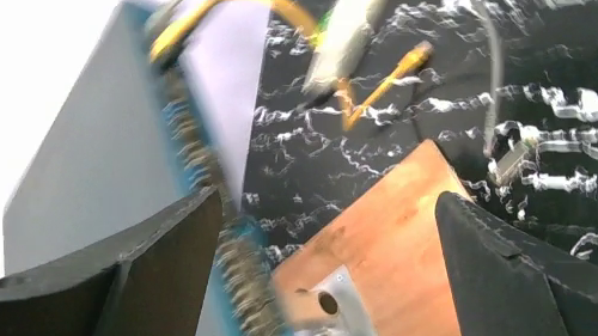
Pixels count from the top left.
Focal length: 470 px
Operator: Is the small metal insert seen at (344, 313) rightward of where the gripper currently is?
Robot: Yes
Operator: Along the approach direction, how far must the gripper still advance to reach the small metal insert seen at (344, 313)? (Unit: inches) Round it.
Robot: 5 inches
